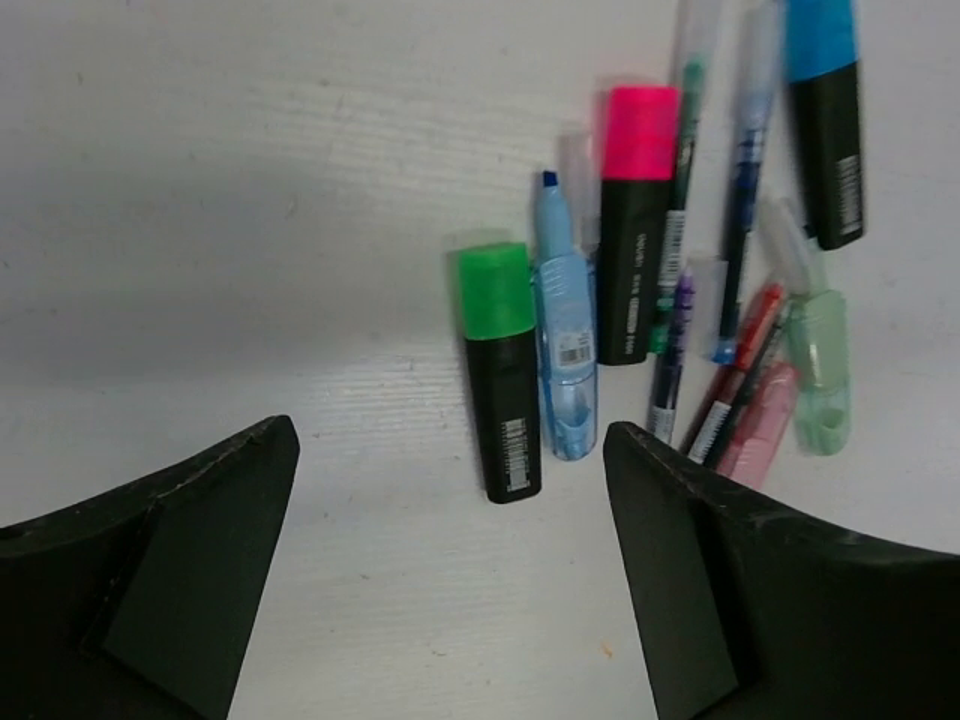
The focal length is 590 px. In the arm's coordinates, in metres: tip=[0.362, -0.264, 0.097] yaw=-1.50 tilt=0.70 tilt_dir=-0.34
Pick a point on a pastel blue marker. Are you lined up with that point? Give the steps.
Pastel blue marker: at (563, 338)
Where the gripper would land if it went straight down: (388, 358)
Error right in the image ≈ 0.065 m
Error up in the image ≈ 0.006 m
Image right, in the arm's axes = (cos(yaw), sin(yaw)) = (cos(-1.50), sin(-1.50)) = (0.071, -0.997)
Image up, in the arm's axes = (-sin(yaw), cos(yaw)) = (0.997, 0.071)
Move = error right * image right + error up * image up = 0.065 * (0.071, -0.997) + 0.006 * (0.997, 0.071) = (0.011, -0.064) m
Goal = tip + move = (0.362, -0.264) + (0.011, -0.064) = (0.373, -0.328) m
Distance to move = sqrt(0.011^2 + (-0.064)^2) = 0.065 m
Lined up (within 0.02 m)? 0.065 >= 0.02, so no
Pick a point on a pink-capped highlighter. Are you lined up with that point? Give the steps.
Pink-capped highlighter: at (636, 225)
Where the gripper would land if it went straight down: (388, 358)
Error right in the image ≈ 0.093 m
Error up in the image ≈ 0.049 m
Image right, in the arm's axes = (cos(yaw), sin(yaw)) = (cos(-1.50), sin(-1.50)) = (0.071, -0.997)
Image up, in the arm's axes = (-sin(yaw), cos(yaw)) = (0.997, 0.071)
Move = error right * image right + error up * image up = 0.093 * (0.071, -0.997) + 0.049 * (0.997, 0.071) = (0.055, -0.089) m
Goal = tip + move = (0.362, -0.264) + (0.055, -0.089) = (0.417, -0.353) m
Distance to move = sqrt(0.055^2 + (-0.089)^2) = 0.105 m
Lined up (within 0.02 m)? 0.105 >= 0.02, so no
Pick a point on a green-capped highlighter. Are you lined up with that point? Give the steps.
Green-capped highlighter: at (500, 371)
Where the gripper would land if it went straight down: (388, 358)
Error right in the image ≈ 0.039 m
Error up in the image ≈ -0.005 m
Image right, in the arm's axes = (cos(yaw), sin(yaw)) = (cos(-1.50), sin(-1.50)) = (0.071, -0.997)
Image up, in the arm's axes = (-sin(yaw), cos(yaw)) = (0.997, 0.071)
Move = error right * image right + error up * image up = 0.039 * (0.071, -0.997) + (-0.005) * (0.997, 0.071) = (-0.002, -0.039) m
Goal = tip + move = (0.362, -0.264) + (-0.002, -0.039) = (0.360, -0.303) m
Distance to move = sqrt((-0.002)^2 + (-0.039)^2) = 0.039 m
Lined up (within 0.02 m)? 0.039 >= 0.02, so no
